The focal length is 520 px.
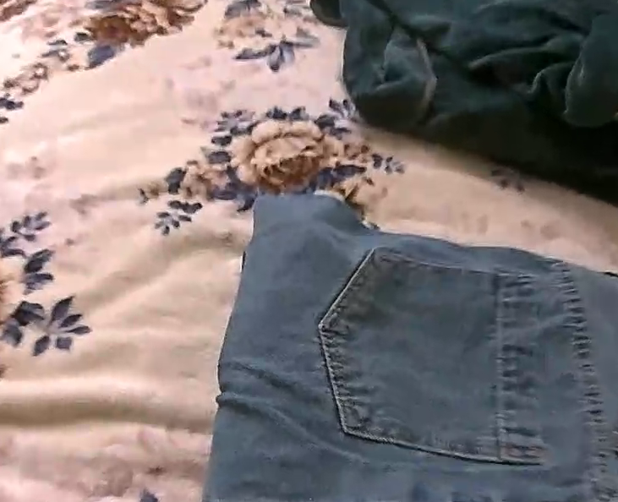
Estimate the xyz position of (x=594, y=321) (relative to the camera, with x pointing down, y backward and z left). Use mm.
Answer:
(39, -314, -195)

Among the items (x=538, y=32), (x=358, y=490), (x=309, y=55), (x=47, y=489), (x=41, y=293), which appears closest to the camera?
(x=358, y=490)

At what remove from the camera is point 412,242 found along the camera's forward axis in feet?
1.161

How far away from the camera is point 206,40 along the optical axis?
617mm

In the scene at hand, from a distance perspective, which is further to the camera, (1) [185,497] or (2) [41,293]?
(2) [41,293]

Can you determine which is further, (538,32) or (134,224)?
(538,32)

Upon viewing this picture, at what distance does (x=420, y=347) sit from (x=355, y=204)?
0.614 feet

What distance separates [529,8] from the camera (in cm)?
51.7

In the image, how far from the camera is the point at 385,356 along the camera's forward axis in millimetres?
301

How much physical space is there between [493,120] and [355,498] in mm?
397

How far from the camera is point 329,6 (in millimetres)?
665

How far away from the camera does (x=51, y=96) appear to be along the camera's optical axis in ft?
1.787

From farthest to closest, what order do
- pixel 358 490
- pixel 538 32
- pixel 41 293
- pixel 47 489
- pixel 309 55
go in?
pixel 309 55 → pixel 538 32 → pixel 41 293 → pixel 47 489 → pixel 358 490

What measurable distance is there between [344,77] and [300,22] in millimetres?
153

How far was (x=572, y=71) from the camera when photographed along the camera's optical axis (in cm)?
45.7

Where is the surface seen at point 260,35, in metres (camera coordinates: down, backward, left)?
(-0.281, -0.627, 0.057)

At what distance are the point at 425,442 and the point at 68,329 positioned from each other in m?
0.274

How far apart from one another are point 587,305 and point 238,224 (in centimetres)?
28.0

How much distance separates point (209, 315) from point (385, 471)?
18.6 cm

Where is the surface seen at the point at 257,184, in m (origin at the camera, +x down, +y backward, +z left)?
(-0.060, -0.465, 0.045)

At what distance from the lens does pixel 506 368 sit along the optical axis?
0.985ft

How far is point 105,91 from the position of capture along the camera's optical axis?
1.797ft

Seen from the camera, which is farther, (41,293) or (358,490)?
(41,293)
